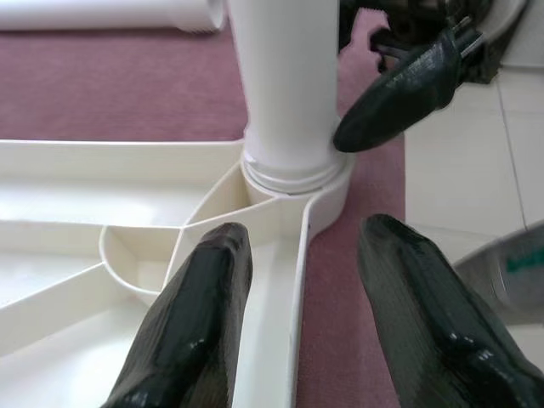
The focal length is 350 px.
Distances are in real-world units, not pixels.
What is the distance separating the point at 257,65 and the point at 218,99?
6.15 inches

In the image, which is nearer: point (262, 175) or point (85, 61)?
point (262, 175)

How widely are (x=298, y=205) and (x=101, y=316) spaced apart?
0.374 feet

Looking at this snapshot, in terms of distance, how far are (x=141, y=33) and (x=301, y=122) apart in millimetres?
303

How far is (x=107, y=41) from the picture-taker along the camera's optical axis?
1.207 feet

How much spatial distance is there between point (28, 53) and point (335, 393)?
0.45 metres

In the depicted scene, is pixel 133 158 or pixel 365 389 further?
pixel 133 158

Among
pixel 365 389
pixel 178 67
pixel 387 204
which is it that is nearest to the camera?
pixel 365 389

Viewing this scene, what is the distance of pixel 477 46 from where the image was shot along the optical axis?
161 mm

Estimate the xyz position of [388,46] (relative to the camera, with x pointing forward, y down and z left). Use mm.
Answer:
(199, -91, -65)

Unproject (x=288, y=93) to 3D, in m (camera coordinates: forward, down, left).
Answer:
(0.142, -0.045, -0.005)

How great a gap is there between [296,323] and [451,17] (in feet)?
0.51

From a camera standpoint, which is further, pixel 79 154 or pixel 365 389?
pixel 79 154

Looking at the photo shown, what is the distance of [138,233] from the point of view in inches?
6.73

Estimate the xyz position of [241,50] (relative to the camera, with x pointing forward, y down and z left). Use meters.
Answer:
(0.138, -0.061, 0.013)

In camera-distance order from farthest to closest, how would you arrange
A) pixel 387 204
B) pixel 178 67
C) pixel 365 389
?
pixel 178 67 > pixel 387 204 > pixel 365 389

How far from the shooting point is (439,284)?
0.209 feet

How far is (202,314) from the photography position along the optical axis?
6.0cm

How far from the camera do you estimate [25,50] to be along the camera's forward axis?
0.38 metres

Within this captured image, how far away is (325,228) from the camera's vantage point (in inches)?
7.77

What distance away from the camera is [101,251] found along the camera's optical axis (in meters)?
0.16

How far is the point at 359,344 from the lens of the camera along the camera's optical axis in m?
0.16

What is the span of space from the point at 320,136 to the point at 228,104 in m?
0.14
